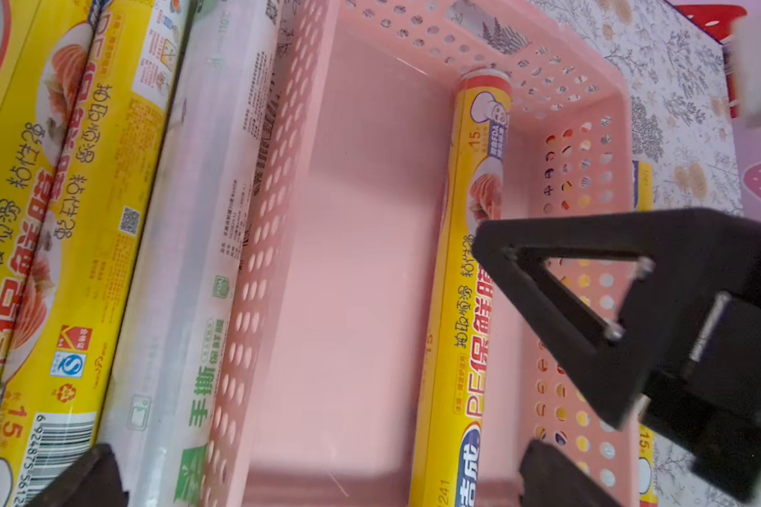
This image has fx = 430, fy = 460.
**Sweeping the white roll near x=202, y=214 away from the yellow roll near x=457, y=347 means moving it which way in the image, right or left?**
left

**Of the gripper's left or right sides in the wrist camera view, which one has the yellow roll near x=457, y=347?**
right

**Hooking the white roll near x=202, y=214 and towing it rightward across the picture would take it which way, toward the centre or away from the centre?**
toward the centre

